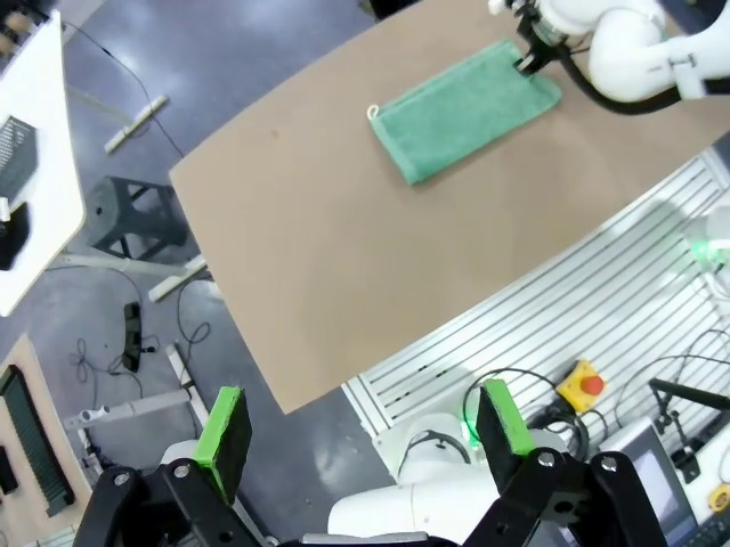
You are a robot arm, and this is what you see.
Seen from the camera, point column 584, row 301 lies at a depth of 30 inches.
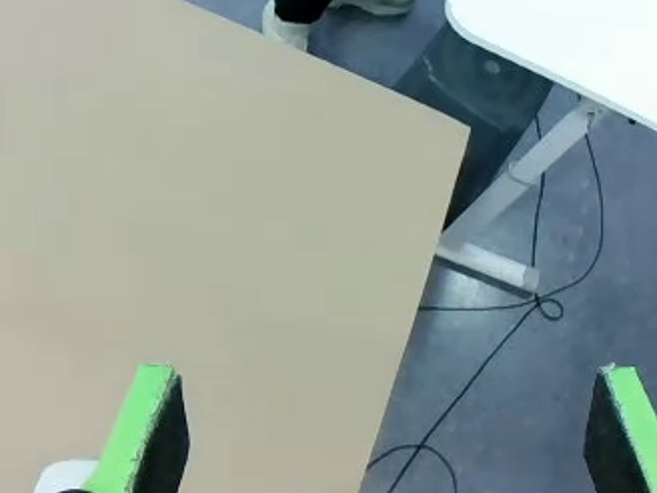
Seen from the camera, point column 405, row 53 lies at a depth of 75 inches.
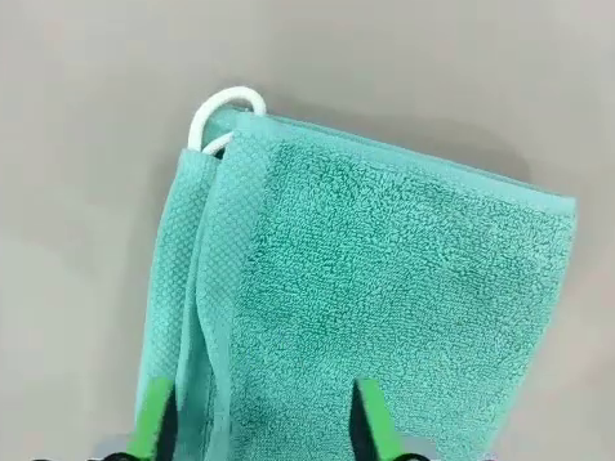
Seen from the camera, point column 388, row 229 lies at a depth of 7 inches.
